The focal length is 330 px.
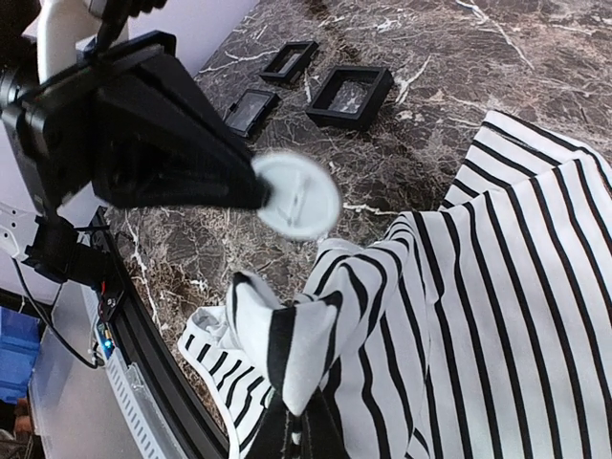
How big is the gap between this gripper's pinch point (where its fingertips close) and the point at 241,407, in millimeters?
24

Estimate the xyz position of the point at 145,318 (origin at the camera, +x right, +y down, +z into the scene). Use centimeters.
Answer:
(-19.1, 11.2, 37.3)

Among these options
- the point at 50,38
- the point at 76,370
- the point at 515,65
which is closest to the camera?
the point at 50,38

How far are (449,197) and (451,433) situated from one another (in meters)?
0.160

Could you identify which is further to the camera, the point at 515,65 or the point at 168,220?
the point at 168,220

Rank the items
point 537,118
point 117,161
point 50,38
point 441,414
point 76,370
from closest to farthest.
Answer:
point 50,38 → point 117,161 → point 441,414 → point 537,118 → point 76,370

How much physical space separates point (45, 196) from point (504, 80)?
33.0cm

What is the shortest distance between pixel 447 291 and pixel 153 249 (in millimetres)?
371

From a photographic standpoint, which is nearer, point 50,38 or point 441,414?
point 50,38

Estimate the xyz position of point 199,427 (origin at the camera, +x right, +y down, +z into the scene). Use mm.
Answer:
(-93, 188, 263)

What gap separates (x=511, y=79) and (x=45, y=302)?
0.915m

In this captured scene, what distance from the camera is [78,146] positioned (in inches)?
4.34

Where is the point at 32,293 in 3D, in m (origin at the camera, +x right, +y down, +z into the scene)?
(-0.610, 0.145, 0.577)

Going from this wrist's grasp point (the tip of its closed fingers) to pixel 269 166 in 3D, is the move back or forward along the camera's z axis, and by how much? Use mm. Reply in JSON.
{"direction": "forward", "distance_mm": 32}

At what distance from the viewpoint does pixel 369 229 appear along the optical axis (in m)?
0.252

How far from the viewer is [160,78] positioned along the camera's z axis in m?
0.120

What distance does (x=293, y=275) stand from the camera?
0.276 metres

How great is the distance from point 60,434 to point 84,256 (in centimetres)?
35.9

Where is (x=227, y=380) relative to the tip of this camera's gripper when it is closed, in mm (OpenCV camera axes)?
(-62, 80, 170)

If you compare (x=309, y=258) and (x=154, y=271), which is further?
(x=154, y=271)

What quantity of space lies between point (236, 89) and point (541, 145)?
1.362ft

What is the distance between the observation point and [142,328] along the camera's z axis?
0.369 meters

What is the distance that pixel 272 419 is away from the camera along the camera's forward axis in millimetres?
69

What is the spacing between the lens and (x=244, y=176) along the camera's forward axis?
0.127 meters

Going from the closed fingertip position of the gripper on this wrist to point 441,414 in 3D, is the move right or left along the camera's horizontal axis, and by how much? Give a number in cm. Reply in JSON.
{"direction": "right", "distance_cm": 8.9}

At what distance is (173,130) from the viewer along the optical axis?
11.5cm

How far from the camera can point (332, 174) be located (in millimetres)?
295
